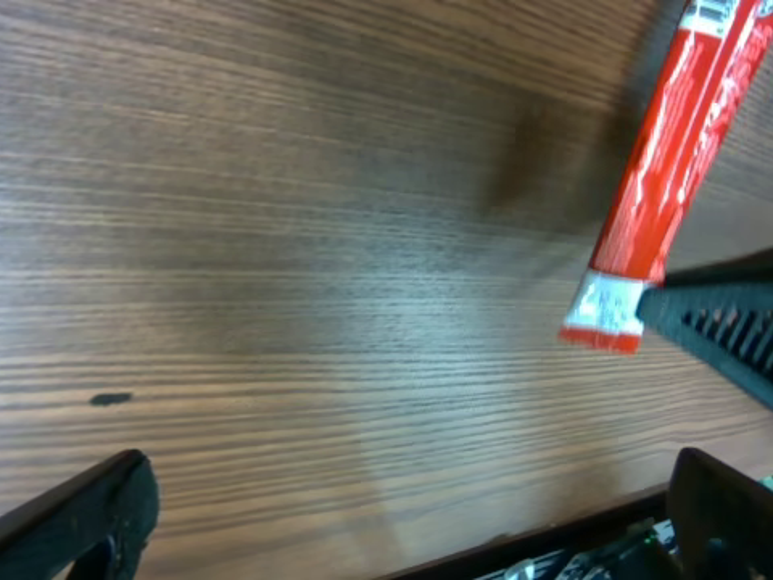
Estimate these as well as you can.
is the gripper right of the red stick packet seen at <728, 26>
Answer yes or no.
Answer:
no
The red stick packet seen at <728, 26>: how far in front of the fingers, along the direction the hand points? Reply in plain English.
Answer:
Moving straight along its axis, the tool tip reaches the level of the red stick packet seen at <728, 26> after 4.1 inches.
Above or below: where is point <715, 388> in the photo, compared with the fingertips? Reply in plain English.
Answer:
In the photo, point <715, 388> is above the fingertips.
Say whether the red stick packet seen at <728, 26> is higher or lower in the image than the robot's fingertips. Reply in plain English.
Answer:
In the image, the red stick packet seen at <728, 26> appears higher than the robot's fingertips.
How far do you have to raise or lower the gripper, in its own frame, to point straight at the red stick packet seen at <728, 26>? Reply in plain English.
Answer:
From the hand camera's perspective, the red stick packet seen at <728, 26> is offset from the gripper centerline by 3.0 inches up.
